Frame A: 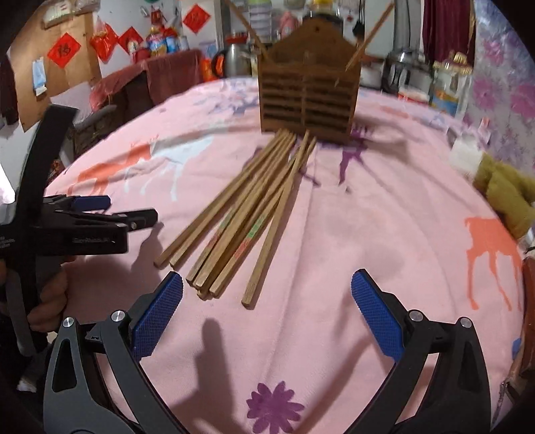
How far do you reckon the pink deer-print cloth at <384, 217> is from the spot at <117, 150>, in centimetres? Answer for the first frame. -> 46.4
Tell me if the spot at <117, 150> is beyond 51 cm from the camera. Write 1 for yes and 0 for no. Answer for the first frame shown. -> 0
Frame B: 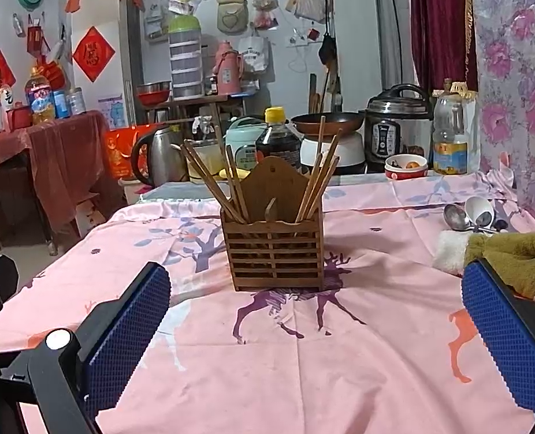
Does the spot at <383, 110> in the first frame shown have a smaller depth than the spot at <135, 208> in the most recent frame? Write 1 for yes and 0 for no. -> 1
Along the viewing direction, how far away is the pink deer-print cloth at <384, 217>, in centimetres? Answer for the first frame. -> 17.4
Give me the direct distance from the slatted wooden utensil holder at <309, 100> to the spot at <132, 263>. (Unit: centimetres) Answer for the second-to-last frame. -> 29.2
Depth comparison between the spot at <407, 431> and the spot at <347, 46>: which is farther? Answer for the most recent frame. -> spot at <347, 46>
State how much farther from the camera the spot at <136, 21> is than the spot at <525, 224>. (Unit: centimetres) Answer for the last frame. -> 190.0
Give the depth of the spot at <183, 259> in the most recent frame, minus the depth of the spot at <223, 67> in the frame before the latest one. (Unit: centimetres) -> -21.1
